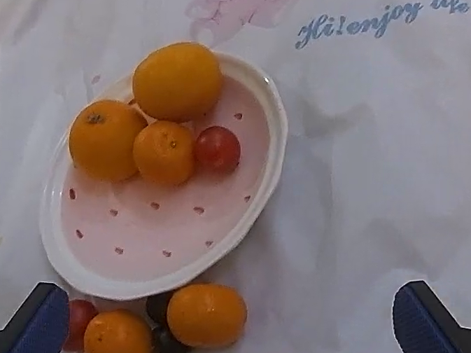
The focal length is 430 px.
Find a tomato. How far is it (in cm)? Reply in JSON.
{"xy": [215, 149], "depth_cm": 27.8}
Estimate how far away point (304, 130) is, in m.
0.27
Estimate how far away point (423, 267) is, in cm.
20.4
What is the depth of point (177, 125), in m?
0.29
